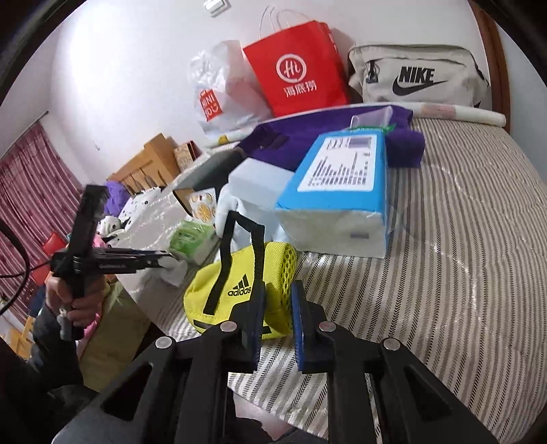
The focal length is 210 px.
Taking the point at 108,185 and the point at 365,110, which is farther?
the point at 108,185

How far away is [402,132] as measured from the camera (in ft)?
0.69

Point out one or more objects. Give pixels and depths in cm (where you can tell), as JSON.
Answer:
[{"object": "Miniso plastic bag", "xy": [218, 92], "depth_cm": 50.6}, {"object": "red paper bag", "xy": [301, 65], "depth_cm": 41.6}, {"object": "beige Nike bag", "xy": [417, 75]}, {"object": "blue tissue pack", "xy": [338, 191], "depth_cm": 15.6}]

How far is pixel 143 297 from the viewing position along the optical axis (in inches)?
9.99

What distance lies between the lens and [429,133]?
28.1cm

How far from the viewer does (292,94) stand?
0.49 m

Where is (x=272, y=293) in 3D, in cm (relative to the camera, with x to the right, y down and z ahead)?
(-0.4, 3.7, 12.5)

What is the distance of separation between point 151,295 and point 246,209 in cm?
18.5

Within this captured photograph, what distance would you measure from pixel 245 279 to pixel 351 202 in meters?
0.10

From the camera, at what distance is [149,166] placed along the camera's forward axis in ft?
3.62

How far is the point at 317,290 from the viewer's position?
173mm

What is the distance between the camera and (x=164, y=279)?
253 millimetres

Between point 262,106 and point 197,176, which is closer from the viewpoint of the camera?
point 197,176

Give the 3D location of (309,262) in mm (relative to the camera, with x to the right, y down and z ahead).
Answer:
(30, 28, 197)

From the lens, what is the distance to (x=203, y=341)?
6.8 cm

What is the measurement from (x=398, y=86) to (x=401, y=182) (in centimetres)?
30.6

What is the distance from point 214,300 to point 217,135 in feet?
2.08

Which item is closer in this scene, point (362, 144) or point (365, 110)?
point (362, 144)
